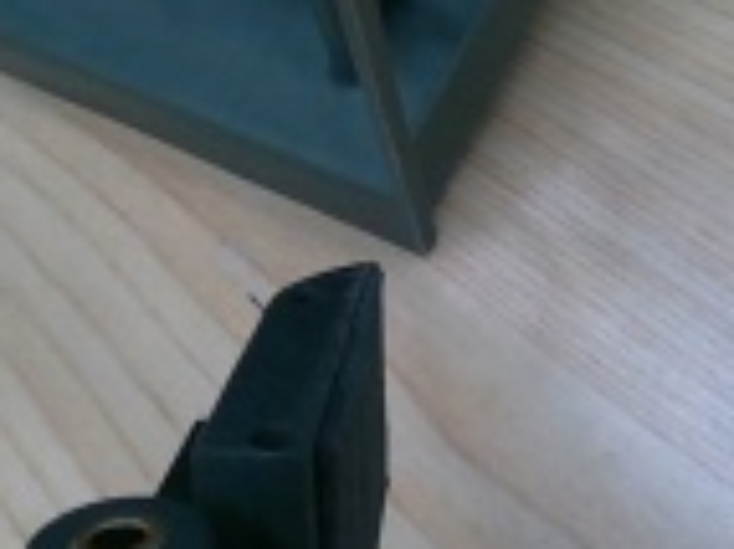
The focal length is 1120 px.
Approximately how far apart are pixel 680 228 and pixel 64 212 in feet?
0.349

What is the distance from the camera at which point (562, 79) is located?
194 millimetres

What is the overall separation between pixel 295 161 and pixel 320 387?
10.0 centimetres

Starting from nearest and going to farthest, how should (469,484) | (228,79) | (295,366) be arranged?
(295,366) → (469,484) → (228,79)

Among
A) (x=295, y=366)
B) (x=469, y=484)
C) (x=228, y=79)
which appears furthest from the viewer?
(x=228, y=79)

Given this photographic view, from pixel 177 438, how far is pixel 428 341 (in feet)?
0.133

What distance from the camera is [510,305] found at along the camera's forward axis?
0.171m

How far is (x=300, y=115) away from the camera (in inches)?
7.11

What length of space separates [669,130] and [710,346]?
4.2cm

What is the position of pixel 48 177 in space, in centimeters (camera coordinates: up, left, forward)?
(1.7, 5.7, 20.9)

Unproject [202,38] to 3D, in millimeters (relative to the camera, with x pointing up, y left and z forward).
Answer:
(39, 27, 193)

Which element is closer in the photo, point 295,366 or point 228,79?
point 295,366

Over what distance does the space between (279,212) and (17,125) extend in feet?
0.197

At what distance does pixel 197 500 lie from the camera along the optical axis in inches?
3.01

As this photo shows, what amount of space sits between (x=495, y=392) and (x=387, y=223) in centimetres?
3.3

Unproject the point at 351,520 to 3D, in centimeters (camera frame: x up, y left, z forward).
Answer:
(-1.9, 0.1, 8.5)

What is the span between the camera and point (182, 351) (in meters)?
0.180

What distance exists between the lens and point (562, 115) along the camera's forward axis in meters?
0.189

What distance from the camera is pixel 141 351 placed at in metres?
0.182

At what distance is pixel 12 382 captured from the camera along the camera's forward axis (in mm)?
185

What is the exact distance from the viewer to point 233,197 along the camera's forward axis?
0.641 feet
